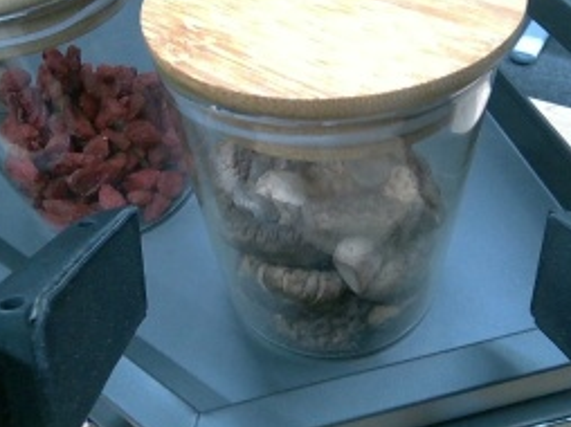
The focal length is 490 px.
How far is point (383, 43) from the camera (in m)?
0.074
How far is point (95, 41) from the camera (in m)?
0.122
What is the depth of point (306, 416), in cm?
10.4
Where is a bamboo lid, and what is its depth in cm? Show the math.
Position in the image: (311, 23)
Edge pixels: (142, 23), (520, 23)
Span in the image = 520 − 142 = 378 px
Physical span ≈ 6.2 cm
Depth = focal length × physical span / span in the image = 490 × 6.2 / 378 = 8.0 cm
